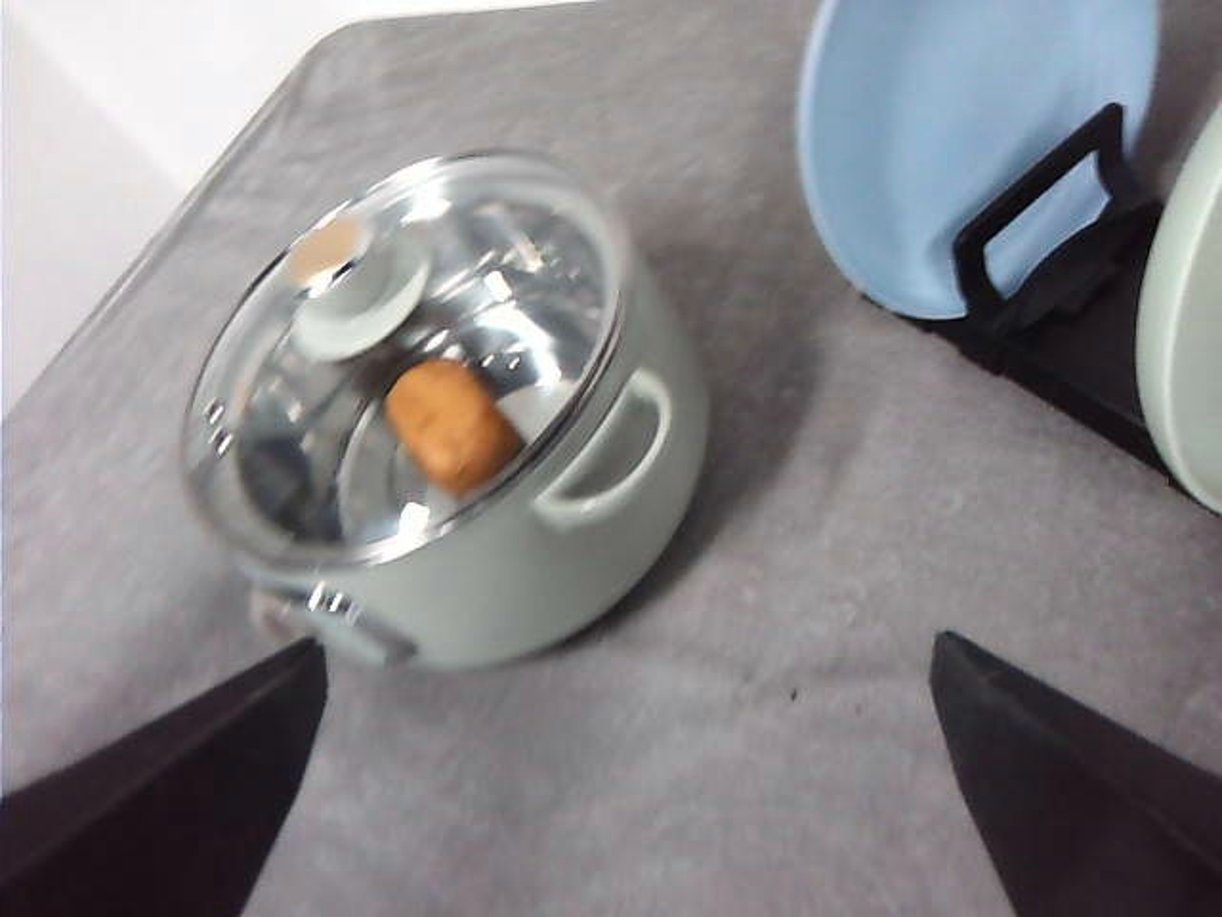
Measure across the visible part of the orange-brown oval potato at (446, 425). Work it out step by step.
Actual size ≈ 5.0 cm
Edge pixels: (409, 452), (490, 395)
Size in pixels = sqrt((490 - 409)^2 + (452 - 395)^2) = 99 px
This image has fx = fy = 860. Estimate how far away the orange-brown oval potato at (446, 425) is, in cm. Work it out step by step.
Distance from the camera = focal length * actual size / size in pixels = 860 * 5.0 / 99 = 43.4 cm
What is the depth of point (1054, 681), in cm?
35.4
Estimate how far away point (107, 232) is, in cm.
143.0
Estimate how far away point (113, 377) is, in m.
0.756
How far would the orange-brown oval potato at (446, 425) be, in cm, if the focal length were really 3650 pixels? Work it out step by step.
Distance from the camera = focal length * actual size / size in pixels = 3650 * 5.0 / 99 = 184.3 cm
